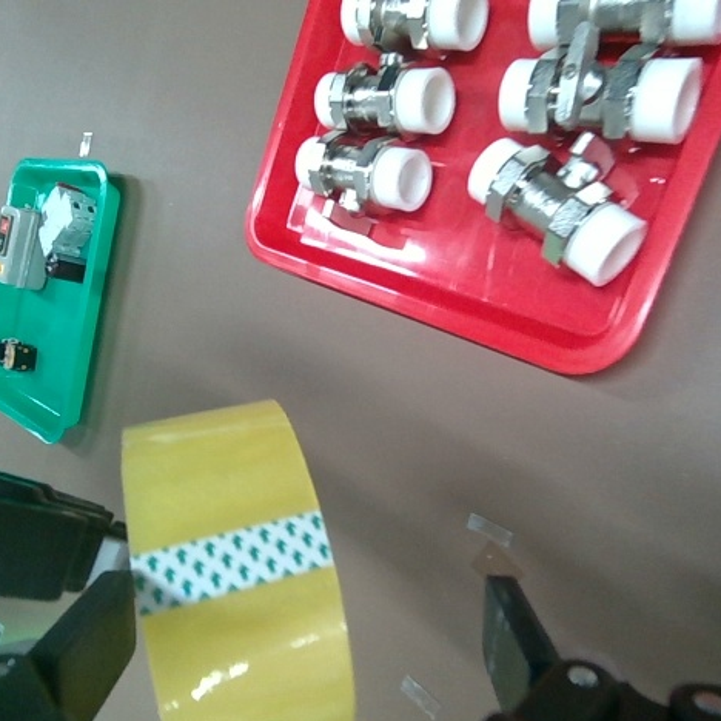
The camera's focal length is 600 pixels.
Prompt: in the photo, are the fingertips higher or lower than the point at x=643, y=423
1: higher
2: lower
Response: 2: lower

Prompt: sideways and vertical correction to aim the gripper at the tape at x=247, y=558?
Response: 0.019 m to the left / 0.008 m up.

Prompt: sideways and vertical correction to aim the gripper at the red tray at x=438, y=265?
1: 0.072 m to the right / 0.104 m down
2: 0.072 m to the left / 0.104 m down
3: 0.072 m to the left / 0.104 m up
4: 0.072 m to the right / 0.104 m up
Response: 4: 0.072 m to the right / 0.104 m up

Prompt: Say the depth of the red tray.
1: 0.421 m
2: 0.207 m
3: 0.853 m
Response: 1: 0.421 m

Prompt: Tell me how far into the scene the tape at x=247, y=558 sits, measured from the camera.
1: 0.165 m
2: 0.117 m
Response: 1: 0.165 m

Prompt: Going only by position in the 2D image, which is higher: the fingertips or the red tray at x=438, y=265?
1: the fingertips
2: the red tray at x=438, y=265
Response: 2: the red tray at x=438, y=265

